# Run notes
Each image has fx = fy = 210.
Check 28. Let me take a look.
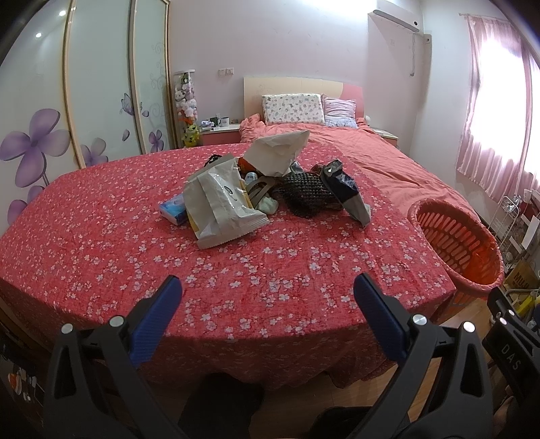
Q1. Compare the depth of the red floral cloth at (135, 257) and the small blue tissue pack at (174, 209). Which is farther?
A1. the small blue tissue pack

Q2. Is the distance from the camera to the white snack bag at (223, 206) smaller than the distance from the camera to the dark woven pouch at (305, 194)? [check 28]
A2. yes

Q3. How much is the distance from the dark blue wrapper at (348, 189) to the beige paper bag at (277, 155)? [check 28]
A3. 14.6cm

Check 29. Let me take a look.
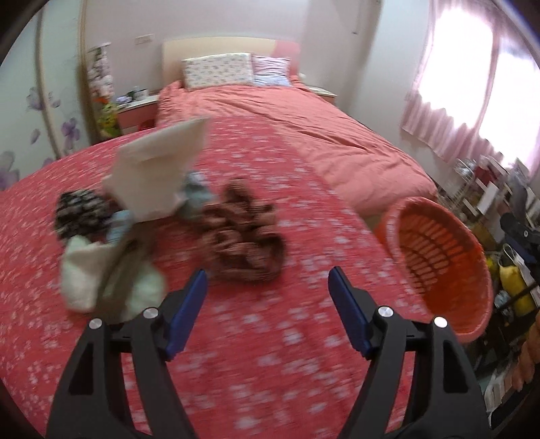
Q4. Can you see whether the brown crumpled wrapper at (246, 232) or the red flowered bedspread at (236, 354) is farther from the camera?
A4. the brown crumpled wrapper

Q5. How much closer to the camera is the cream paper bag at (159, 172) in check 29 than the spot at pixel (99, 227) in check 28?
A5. 12.1cm

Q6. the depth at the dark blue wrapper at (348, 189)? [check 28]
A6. 28.9cm

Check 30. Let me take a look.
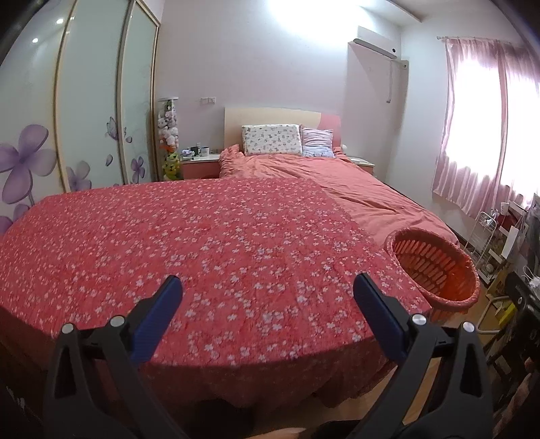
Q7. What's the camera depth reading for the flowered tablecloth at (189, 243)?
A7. 35.0cm

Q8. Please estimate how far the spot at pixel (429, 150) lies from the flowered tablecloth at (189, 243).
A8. 311.9cm

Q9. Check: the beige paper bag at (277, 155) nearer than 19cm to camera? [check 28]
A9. no

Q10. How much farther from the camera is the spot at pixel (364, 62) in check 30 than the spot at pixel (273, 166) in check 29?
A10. 179.0cm

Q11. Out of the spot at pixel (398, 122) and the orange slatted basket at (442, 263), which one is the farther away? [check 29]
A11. the spot at pixel (398, 122)

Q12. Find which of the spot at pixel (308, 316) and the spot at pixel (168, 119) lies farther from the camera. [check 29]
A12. the spot at pixel (168, 119)

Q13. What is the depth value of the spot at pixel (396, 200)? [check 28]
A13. 84.6cm

